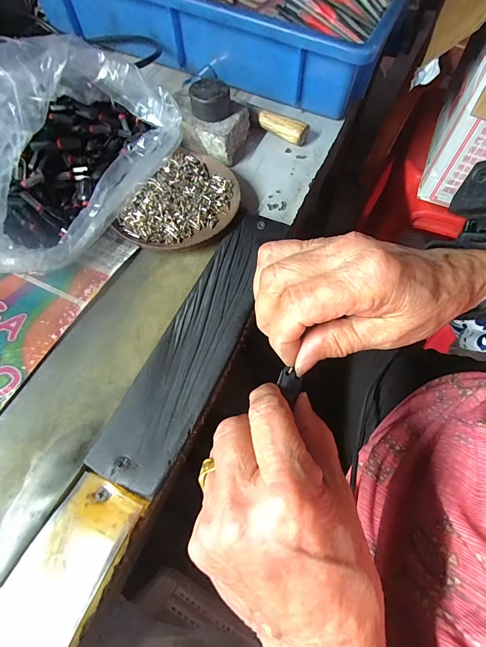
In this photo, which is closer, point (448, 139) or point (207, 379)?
point (207, 379)

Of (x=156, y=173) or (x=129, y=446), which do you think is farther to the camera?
(x=156, y=173)

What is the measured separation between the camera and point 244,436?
0.500 ft

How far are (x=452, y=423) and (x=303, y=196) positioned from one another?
0.24 m

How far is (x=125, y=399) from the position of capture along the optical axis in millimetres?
218

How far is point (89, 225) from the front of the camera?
265 mm

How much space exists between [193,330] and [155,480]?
99 mm

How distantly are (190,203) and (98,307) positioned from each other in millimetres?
116

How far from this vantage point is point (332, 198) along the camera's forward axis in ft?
4.00

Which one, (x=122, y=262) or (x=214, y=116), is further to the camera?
(x=214, y=116)

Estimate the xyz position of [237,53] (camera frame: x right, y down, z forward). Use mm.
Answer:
(-4, -293, 352)

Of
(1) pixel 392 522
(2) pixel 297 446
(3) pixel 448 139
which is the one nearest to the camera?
(2) pixel 297 446

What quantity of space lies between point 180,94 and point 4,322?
273 mm

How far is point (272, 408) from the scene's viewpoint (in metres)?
0.15

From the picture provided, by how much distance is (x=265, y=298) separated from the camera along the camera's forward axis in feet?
0.56

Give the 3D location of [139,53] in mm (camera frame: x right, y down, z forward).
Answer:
(-125, -333, 405)

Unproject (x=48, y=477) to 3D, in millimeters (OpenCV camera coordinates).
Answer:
(-115, 92, 203)

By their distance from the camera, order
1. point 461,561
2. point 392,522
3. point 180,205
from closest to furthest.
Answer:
point 461,561 < point 392,522 < point 180,205

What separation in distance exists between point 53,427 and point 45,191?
0.657ft

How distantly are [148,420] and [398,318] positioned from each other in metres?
0.16

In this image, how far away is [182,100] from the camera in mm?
332

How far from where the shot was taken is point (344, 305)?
149 millimetres

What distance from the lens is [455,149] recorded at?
41.4 cm
